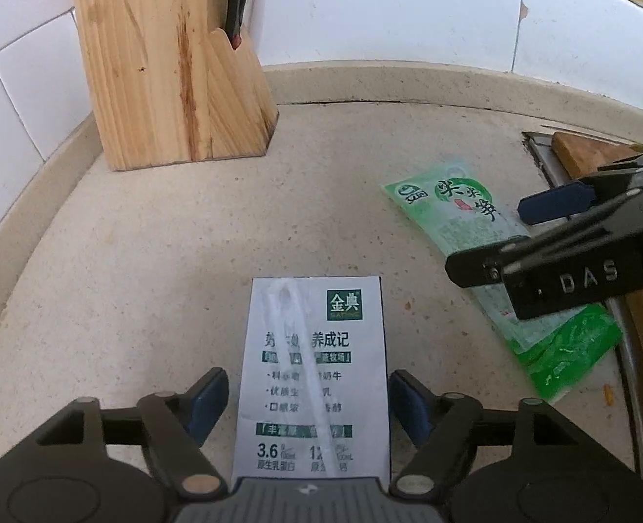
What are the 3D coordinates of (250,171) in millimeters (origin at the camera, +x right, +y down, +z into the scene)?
(-56, -72, 281)

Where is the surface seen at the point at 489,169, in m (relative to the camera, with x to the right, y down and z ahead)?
(0.134, -0.074, 0.261)

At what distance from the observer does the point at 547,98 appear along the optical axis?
300 mm

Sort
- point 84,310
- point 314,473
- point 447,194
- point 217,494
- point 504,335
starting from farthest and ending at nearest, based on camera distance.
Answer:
point 447,194
point 84,310
point 504,335
point 314,473
point 217,494

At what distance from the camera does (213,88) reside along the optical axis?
24.5 cm

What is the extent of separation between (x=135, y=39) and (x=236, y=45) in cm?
7.9

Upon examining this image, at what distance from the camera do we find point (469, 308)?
18.6 cm

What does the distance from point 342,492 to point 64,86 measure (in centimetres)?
42.5

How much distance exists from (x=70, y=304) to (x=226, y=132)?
17.9 cm

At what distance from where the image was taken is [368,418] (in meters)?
0.115

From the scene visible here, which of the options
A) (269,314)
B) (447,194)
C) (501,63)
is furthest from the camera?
(501,63)

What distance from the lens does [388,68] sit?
1.025ft

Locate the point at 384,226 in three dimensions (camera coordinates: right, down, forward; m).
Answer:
(0.040, -0.023, 0.230)

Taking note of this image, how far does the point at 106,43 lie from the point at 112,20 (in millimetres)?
21

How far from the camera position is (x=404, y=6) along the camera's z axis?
0.272 m

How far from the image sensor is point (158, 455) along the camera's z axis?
0.208ft

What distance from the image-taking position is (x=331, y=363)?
12.7cm

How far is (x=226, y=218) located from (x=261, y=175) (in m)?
0.050

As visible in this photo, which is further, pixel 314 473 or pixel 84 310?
pixel 84 310

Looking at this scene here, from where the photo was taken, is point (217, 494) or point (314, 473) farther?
point (314, 473)

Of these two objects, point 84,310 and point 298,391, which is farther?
point 84,310

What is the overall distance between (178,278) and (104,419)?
146 mm

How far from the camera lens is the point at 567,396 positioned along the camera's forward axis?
0.481 ft
